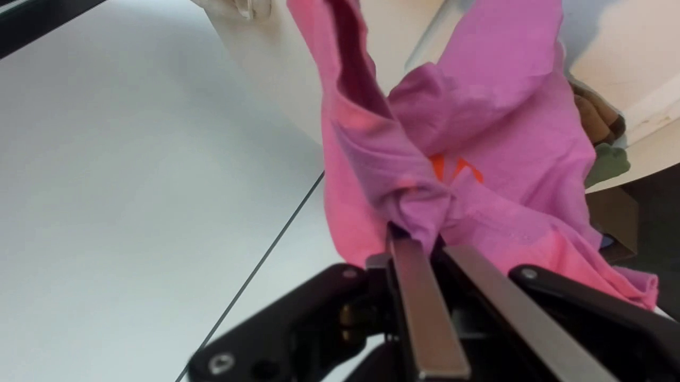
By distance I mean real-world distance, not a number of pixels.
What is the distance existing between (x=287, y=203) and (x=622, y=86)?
106.1 centimetres

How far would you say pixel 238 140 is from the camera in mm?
1374

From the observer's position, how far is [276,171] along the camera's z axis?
1384mm

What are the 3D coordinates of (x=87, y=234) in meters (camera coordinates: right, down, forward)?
(-0.713, 0.116, 1.095)

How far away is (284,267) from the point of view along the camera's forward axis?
1255mm

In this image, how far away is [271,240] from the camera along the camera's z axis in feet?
4.214

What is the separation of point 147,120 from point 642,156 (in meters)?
1.295

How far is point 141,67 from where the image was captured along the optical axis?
1342mm

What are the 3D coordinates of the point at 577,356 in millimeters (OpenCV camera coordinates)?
(47, 32, 77)

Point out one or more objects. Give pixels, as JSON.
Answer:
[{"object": "pink cloth", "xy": [509, 117]}]

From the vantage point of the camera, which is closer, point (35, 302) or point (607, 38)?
point (607, 38)

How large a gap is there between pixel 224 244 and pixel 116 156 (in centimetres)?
42.3

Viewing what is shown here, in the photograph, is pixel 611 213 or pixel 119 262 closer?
pixel 119 262

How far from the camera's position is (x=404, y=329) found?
0.291 ft

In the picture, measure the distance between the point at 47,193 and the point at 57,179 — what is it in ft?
0.161

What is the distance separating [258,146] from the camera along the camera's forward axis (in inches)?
54.96

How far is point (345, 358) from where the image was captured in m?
0.115
